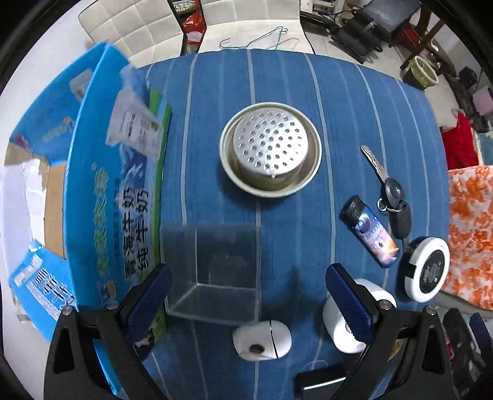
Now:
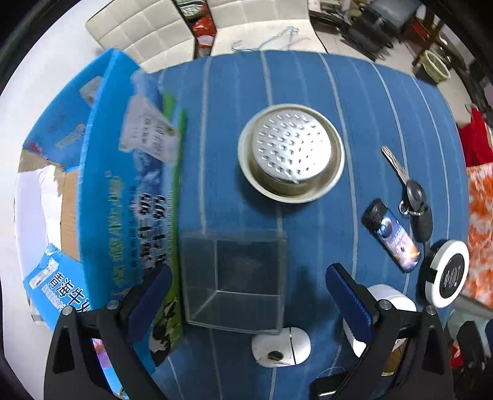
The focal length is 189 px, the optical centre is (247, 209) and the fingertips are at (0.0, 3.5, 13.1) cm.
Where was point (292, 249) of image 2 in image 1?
[270, 243]
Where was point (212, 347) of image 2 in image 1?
[194, 340]
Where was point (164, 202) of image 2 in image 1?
[147, 196]
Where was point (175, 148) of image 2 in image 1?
[159, 143]
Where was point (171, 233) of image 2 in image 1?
[153, 226]
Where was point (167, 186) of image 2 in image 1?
[150, 180]
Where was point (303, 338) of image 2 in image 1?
[283, 331]
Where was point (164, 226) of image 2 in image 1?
[146, 219]
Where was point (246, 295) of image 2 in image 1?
[226, 288]
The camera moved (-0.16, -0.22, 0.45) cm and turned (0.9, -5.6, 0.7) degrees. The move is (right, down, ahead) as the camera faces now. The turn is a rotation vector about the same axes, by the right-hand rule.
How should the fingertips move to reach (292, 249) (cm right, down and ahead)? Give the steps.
In image 1: (270, 243)
Lens distortion: small
Corrected for the turn = (270, 243) rotated by (-0.9, 5.6, -0.7) degrees = (290, 246)
Parallax in y = 246 - 249 = -3 px, too small to triangulate
Depth ≈ 15.5 cm
Right of the camera ≈ 3.8 cm
Down from the camera ≈ 3.4 cm
From the fingertips = (right, down, depth) - fingertips = (3.8, 3.4, 15.5) - (0.0, 3.5, 13.1) = (3.8, -0.1, 2.4) cm
Between the fingers? no
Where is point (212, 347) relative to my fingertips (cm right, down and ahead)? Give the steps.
In image 1: (194, 340)
Lens distortion: too large to triangulate
Depth ≈ 16.4 cm
Right of the camera ≈ -3.9 cm
Down from the camera ≈ 15.2 cm
From the fingertips = (right, down, depth) - fingertips = (-3.9, 15.2, 16.4) - (0.0, 3.5, 13.1) = (-3.9, 11.7, 3.3) cm
Between the fingers? no
